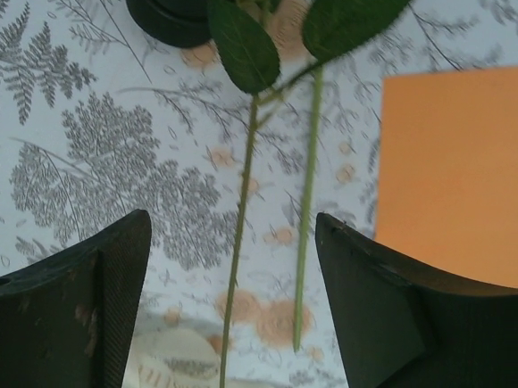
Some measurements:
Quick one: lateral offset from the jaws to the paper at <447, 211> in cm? right by 16.6
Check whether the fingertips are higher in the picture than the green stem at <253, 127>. no
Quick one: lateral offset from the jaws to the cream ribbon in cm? left by 4.4
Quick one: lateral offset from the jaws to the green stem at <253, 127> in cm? right by 1.4
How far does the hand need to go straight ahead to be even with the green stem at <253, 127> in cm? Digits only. 9.1
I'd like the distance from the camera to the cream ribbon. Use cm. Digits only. 27.3
